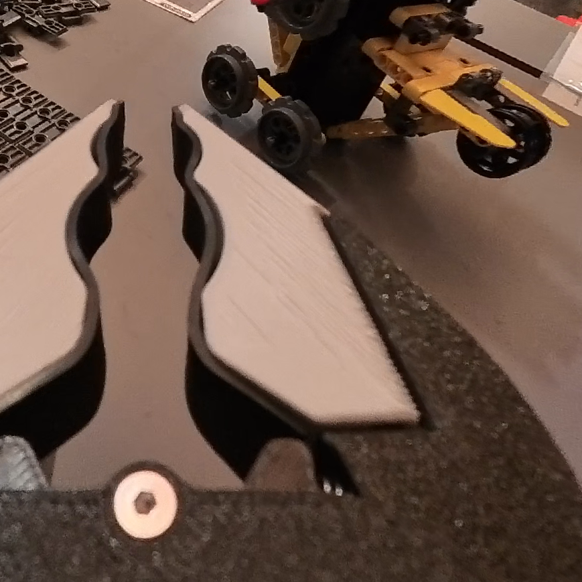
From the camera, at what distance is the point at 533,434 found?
0.077 meters

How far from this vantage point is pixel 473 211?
32.9 cm

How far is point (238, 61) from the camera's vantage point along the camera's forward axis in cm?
26.7

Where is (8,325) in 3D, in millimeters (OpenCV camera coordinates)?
(-39, 5, 71)

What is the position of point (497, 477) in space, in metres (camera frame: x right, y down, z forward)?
(0.020, 0.018, 0.072)

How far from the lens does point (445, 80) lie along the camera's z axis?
0.824ft

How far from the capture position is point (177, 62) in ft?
1.024

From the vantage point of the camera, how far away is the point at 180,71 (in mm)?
306

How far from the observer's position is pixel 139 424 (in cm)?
18.5

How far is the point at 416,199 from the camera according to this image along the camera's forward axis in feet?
1.037

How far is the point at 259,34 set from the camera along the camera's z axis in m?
0.369
